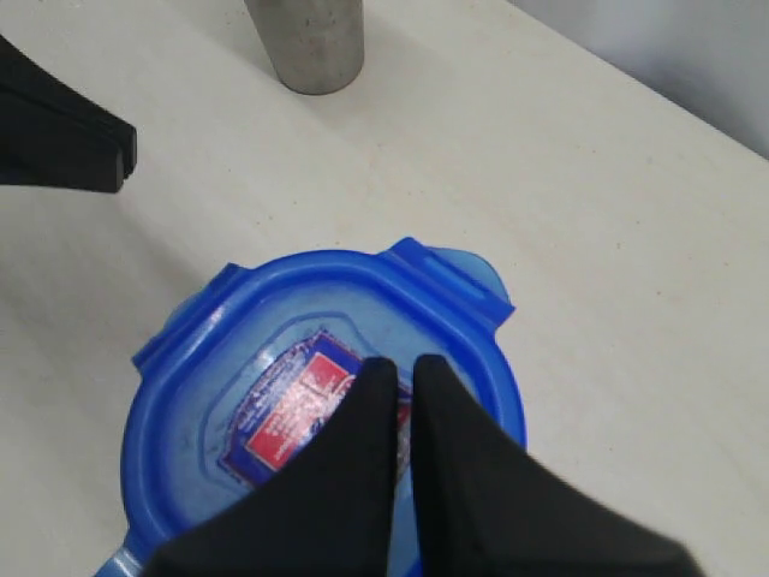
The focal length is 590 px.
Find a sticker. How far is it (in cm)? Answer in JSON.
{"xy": [294, 415], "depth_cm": 12.6}
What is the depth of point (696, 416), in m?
0.288
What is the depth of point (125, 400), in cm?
30.7
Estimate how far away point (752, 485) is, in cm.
27.3
